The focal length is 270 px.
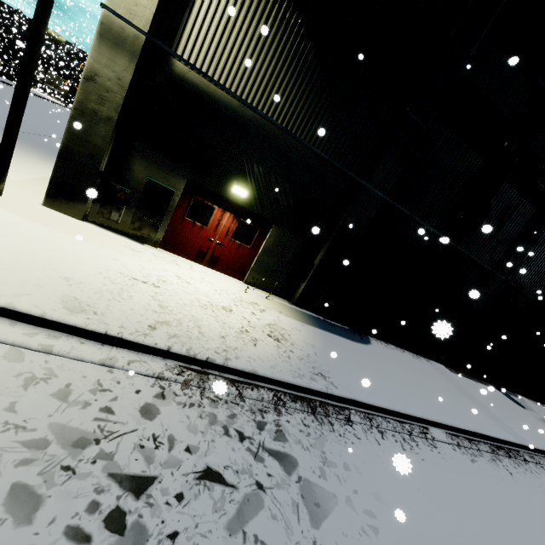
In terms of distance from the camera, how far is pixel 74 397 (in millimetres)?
3350

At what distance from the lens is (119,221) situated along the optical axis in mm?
7891

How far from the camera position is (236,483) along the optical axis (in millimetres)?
3395

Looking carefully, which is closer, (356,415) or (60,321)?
(60,321)

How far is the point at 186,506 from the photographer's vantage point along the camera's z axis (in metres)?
2.90

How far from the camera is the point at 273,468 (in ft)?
12.6

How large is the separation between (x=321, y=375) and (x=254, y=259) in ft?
15.0

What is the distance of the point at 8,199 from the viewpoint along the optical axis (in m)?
6.51

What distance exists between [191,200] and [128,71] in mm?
3326

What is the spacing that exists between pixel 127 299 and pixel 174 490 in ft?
11.2

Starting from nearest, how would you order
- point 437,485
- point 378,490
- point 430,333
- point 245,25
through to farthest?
1. point 378,490
2. point 437,485
3. point 245,25
4. point 430,333

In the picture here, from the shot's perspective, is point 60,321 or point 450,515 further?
point 450,515

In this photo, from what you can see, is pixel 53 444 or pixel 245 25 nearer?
pixel 53 444

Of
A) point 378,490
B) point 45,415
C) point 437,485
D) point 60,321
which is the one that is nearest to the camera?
point 45,415

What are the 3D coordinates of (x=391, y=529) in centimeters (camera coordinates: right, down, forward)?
(171, 369, 392)

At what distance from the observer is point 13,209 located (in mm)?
6242

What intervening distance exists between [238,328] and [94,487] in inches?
156

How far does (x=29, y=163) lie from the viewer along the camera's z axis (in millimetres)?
9719

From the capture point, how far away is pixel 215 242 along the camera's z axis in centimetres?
894

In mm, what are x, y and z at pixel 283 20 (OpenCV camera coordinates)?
(277, -6576, 7098)

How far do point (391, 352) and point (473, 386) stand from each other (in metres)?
5.35

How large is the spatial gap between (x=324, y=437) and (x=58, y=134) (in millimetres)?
26060

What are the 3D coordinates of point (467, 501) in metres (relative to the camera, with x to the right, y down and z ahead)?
(3.83, 4.48, 5.34)
